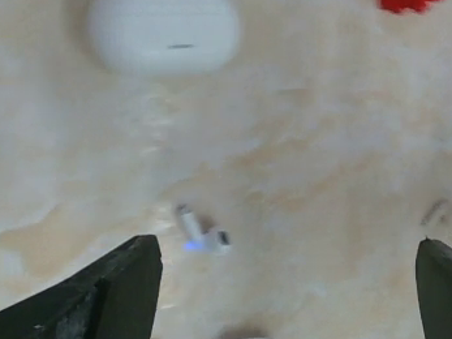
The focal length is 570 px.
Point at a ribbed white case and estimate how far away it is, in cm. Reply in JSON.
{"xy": [163, 28], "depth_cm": 23.1}
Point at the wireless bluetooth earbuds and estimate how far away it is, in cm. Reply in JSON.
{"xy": [202, 231], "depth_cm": 28.7}
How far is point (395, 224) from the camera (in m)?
0.373
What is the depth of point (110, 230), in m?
0.259
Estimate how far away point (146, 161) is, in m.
0.263
